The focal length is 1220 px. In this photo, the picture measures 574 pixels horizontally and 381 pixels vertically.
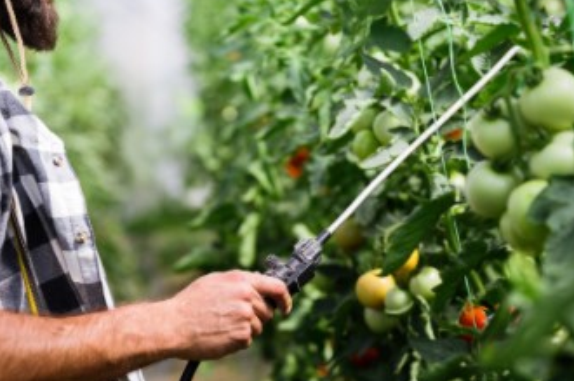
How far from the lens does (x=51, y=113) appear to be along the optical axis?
5845 mm

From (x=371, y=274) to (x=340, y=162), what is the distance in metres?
0.30

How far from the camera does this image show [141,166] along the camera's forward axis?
1141cm

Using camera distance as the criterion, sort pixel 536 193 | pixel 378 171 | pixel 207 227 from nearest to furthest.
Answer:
pixel 536 193 < pixel 378 171 < pixel 207 227

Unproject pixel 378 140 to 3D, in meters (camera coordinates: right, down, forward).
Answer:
(0.13, -0.07, 1.72)

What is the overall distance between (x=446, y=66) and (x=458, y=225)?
0.91 ft

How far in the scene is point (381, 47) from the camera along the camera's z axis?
54.0 inches

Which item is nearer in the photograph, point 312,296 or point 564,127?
point 564,127

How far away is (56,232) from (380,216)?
607 mm

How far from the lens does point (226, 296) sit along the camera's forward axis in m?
1.41

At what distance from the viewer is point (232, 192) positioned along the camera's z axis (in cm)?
279

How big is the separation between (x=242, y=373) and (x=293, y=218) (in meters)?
3.79

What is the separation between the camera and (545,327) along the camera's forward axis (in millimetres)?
805

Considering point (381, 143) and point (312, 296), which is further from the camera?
point (312, 296)

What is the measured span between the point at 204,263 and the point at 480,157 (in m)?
1.25

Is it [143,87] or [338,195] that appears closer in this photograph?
[338,195]

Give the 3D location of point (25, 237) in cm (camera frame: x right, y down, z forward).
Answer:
(-32, 6, 147)

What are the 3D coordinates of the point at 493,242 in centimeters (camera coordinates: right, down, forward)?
(24, 6, 142)

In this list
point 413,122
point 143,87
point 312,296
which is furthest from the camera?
point 143,87

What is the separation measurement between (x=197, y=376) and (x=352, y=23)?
4.90 meters

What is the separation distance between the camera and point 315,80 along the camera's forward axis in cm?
223

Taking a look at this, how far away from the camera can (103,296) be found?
153 centimetres

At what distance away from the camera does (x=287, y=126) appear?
7.98 ft
